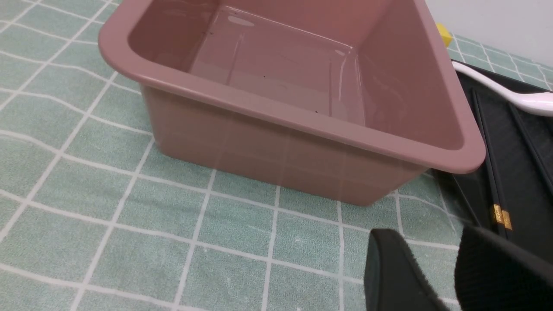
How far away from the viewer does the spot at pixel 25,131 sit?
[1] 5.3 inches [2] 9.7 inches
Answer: [2] 9.7 inches
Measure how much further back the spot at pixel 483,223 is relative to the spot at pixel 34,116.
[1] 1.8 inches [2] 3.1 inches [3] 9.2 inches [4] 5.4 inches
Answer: [1] 1.8 inches
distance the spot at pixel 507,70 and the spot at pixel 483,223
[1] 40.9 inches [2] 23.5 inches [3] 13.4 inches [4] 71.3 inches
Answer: [3] 13.4 inches
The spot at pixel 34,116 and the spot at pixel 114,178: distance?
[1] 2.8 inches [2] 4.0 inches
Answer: [1] 2.8 inches
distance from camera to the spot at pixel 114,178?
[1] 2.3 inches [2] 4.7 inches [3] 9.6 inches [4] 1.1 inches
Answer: [3] 9.6 inches
